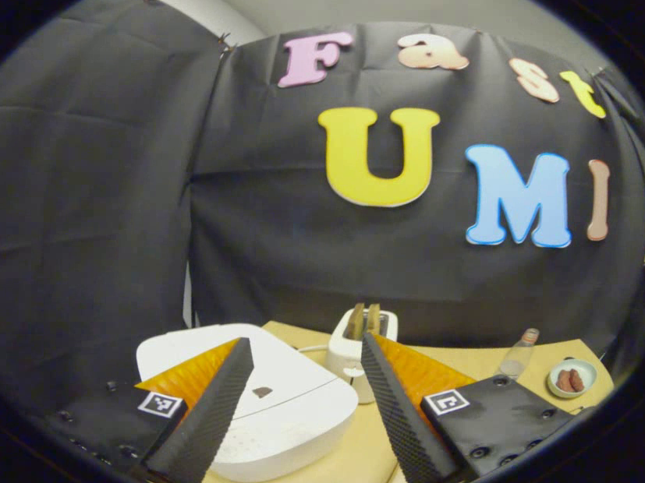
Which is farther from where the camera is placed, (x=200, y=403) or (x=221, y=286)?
(x=221, y=286)

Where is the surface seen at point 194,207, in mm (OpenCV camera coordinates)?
(-494, -147, 866)

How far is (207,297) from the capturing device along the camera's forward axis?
2.932ft

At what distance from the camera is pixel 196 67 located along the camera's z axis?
739 mm

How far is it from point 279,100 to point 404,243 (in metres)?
0.696

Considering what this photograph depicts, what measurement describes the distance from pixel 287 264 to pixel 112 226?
1.921 feet

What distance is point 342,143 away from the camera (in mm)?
671

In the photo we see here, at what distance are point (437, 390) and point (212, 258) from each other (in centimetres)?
89.9

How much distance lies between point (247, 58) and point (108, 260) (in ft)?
3.662

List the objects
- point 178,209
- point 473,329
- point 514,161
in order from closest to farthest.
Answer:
point 514,161 → point 473,329 → point 178,209

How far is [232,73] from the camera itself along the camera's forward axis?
837 millimetres

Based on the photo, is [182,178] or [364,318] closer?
[364,318]

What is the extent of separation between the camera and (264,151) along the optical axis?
2.499ft

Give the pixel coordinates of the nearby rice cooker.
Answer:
(270, 401)

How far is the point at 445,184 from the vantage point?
0.611 metres

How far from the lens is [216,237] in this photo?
0.840 meters

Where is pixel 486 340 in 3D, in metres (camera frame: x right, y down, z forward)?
(0.516, 0.355, 0.596)

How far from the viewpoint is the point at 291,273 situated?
770 mm
